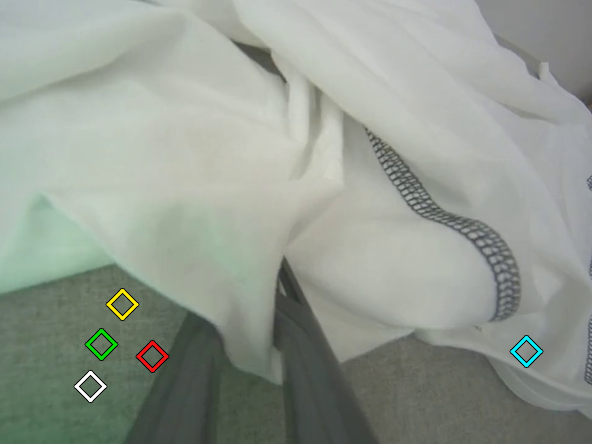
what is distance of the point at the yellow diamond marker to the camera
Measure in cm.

The distance from the camera to the point at the yellow diamond marker is 7.9 centimetres.

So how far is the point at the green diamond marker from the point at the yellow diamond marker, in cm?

The direct distance between the point at the green diamond marker and the point at the yellow diamond marker works out to 1.1 centimetres.

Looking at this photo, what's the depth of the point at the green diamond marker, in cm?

The camera is separated from the point at the green diamond marker by 7.5 centimetres.

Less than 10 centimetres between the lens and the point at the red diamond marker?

yep

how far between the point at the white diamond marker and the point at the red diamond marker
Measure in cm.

As the crow flies, the point at the white diamond marker to the point at the red diamond marker is 1.6 centimetres.

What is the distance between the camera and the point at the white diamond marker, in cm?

The distance from the camera to the point at the white diamond marker comes out to 7.1 centimetres.

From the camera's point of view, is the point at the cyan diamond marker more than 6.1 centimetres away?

yep

